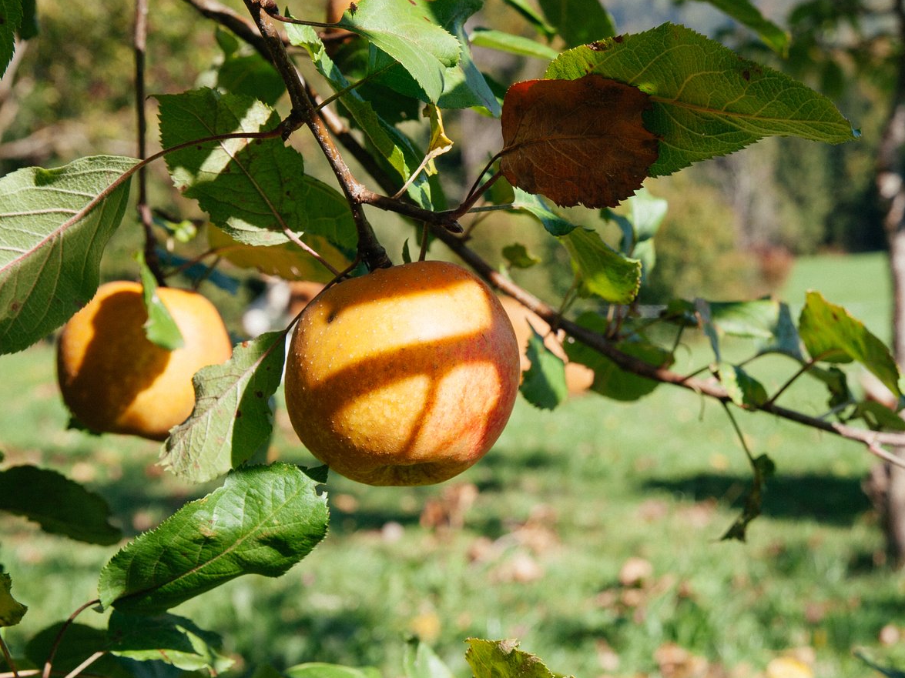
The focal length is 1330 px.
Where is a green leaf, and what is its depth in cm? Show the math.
Position in the image: (704, 94)
Endpoints: (559, 56), (852, 135)
Size in pixels = sqrt((852 - 559)**2 + (135 - 56)**2) = 303 px
Physical size ~ 9.0 cm
Distance = focal length * physical size / size in pixels = 1330 * 9.0 / 303 = 39.5 cm
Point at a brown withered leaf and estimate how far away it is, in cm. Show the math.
Position in the image: (576, 139)
Endpoints: (502, 130), (657, 151)
Size in pixels = sqrt((657 - 502)**2 + (151 - 130)**2) = 156 px
Physical size ~ 4.8 cm
Distance = focal length * physical size / size in pixels = 1330 * 4.8 / 156 = 40.9 cm
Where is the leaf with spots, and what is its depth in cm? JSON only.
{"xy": [2, 264], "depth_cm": 44.5}
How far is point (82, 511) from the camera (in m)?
0.590
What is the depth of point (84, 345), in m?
0.571
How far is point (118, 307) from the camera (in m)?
0.573
